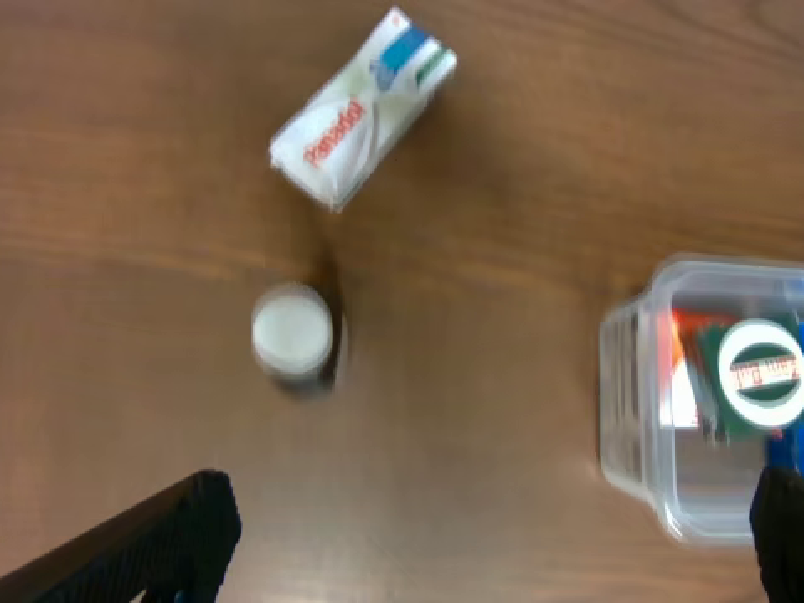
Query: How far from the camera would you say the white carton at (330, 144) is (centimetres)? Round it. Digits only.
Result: 32
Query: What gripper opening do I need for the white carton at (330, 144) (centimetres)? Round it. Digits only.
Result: 5
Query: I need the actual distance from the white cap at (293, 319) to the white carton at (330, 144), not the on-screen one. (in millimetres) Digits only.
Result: 142
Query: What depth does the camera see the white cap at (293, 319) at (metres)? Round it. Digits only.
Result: 0.22
